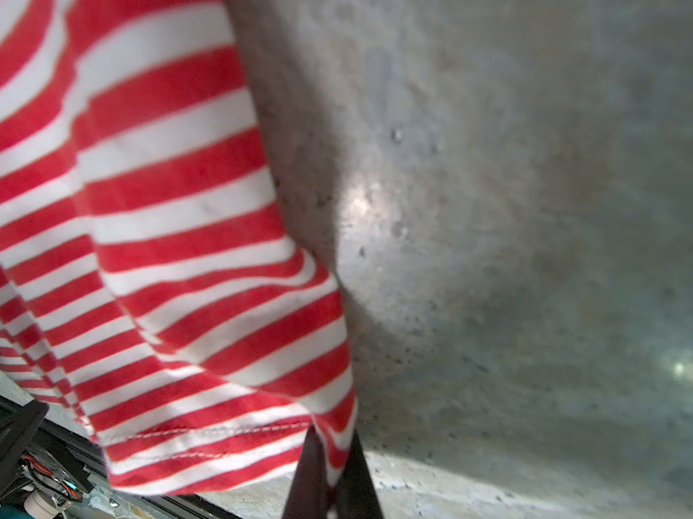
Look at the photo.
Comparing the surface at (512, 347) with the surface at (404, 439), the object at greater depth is the surface at (404, 439).
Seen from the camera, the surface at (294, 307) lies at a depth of 6.9 cm.
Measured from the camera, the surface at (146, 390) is 10.8 cm away.
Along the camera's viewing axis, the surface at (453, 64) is 4.3 cm out.
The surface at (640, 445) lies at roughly 6.6 cm from the camera.
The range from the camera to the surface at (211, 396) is 10.3 cm.
